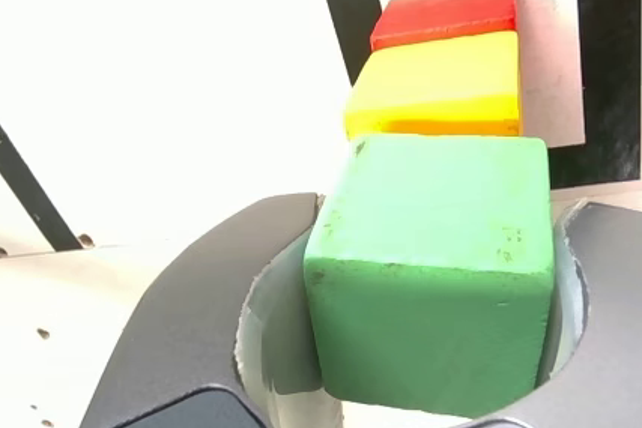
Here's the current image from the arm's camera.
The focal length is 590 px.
Prompt: How far should the jaws open to grab the green cube @ (429, 260)?
A. 2cm
B. 4cm
Response: B

Prompt: Which is nearer in depth, the yellow cube @ (448, 84) or the slanted dark strip @ (8, 155)?
A. the yellow cube
B. the slanted dark strip
Response: A

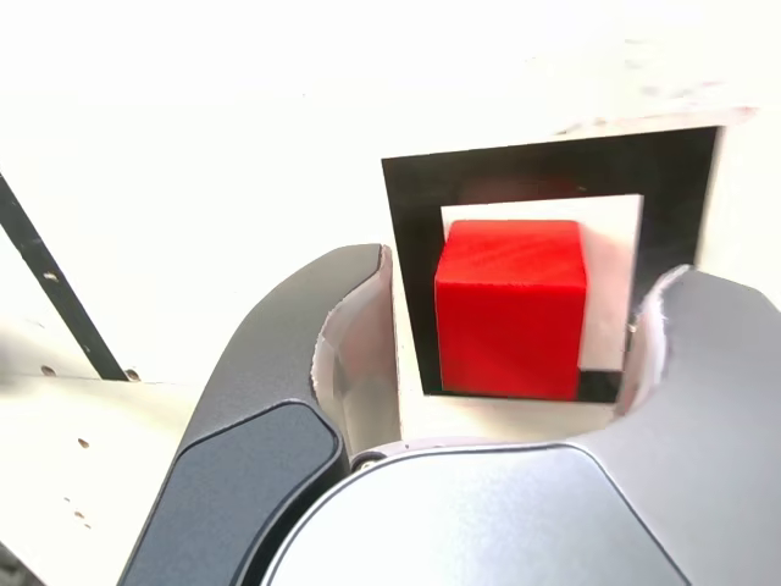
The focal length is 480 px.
Prompt: How far should the jaws open to grab the red cube @ (510, 283)?
A. 2cm
B. 7cm
C. 12cm
D. 4cm
Response: D

Prompt: Which is nearer in depth, the slanted dark strip @ (50, 286) or the red cube @ (510, 283)?
A. the red cube
B. the slanted dark strip
Response: A

